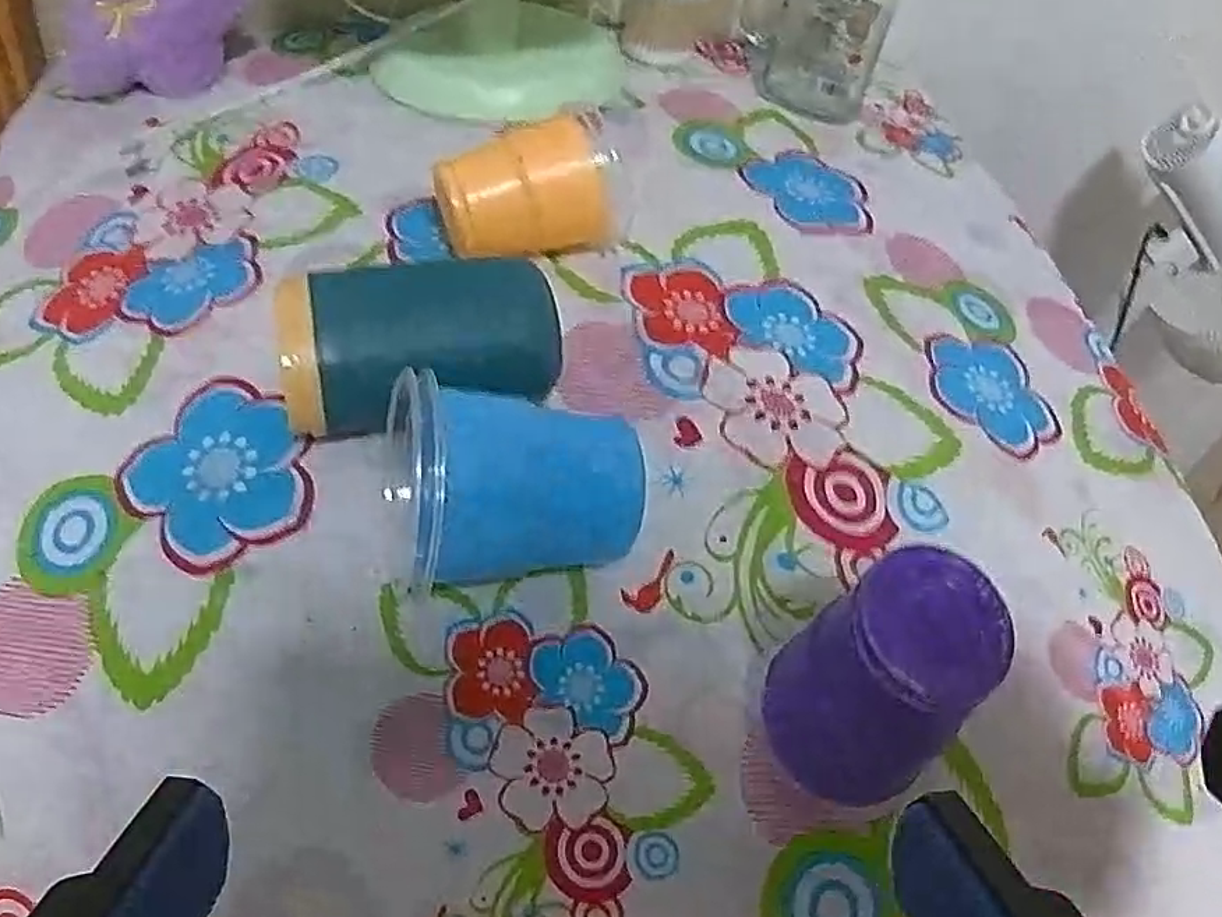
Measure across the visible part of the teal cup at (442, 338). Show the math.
Real span ≈ 10.7 cm
Opposite edges: (283, 362), (559, 322)
Apparent span = √((559 - 283)² + (362 - 322)²) = 279 px
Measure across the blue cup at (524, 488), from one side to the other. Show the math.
Real span ≈ 5.9 cm
Opposite edges: (513, 396), (535, 572)
Apparent span = √((535 - 513)² + (572 - 396)²) = 177 px
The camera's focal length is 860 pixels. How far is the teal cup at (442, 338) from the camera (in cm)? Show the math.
Depth = focal length × real span / apparent span = 860 × 10.7 / 279 = 33.0 cm
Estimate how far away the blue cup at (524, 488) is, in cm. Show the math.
Depth = focal length × real span / apparent span = 860 × 5.9 / 177 = 28.7 cm
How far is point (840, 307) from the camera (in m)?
0.423
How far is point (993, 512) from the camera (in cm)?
35.8
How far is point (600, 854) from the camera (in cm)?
26.5
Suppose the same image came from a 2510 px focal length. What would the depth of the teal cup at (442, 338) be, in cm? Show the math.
Depth = focal length × real span / apparent span = 2510 × 10.7 / 279 = 96.3 cm
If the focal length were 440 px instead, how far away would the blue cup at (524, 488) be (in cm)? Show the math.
Depth = focal length × real span / apparent span = 440 × 5.9 / 177 = 14.7 cm
